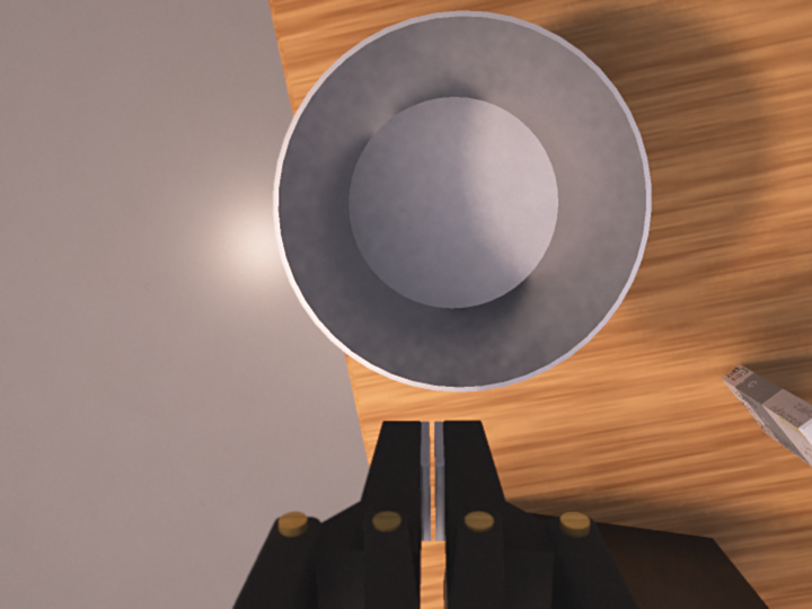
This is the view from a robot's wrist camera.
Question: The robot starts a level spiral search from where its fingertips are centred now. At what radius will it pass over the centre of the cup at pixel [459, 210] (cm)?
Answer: 5.4

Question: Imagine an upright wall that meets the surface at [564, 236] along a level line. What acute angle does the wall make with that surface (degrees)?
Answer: 10

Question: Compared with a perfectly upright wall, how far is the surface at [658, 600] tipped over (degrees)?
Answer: 0

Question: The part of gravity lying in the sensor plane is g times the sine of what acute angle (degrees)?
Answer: 10

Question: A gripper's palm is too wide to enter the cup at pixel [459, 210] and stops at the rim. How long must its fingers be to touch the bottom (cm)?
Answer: 7.0

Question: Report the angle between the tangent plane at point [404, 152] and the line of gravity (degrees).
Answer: 90

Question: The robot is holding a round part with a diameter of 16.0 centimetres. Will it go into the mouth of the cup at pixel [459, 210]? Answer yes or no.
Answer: no

